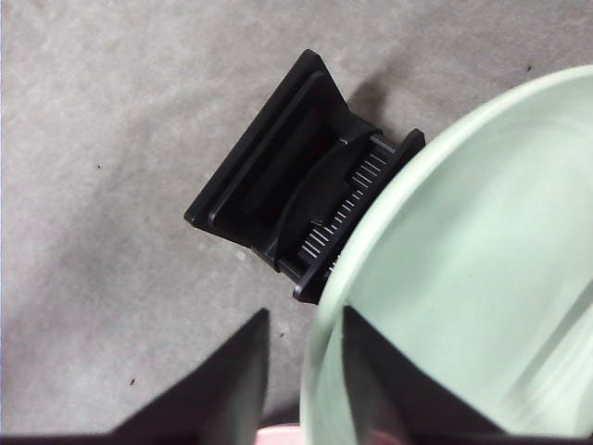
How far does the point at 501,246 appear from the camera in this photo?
0.166 meters

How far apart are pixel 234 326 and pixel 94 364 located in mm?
121

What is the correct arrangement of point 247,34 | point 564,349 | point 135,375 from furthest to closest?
point 247,34 > point 135,375 > point 564,349

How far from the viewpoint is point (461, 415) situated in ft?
0.228

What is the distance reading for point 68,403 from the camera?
0.322 m

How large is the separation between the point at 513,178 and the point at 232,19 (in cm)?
27.7

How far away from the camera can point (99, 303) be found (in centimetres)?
33.0

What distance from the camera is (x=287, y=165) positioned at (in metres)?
0.249

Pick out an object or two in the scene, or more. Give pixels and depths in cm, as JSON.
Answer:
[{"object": "black dish rack", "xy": [278, 185], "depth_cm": 25.1}, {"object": "pale green plate", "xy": [462, 259], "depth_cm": 15.9}]

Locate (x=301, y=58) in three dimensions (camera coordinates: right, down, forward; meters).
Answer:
(-0.001, -0.087, 0.224)

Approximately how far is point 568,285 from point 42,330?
0.372 m

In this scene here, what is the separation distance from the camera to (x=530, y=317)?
0.190 metres

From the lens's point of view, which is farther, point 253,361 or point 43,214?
point 43,214

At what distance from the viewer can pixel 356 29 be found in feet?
1.013

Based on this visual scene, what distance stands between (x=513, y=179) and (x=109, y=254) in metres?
0.298

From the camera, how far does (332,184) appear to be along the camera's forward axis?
0.257 m

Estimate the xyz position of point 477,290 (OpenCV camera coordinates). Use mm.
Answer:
(70, 28, 169)

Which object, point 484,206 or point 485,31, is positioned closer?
point 484,206
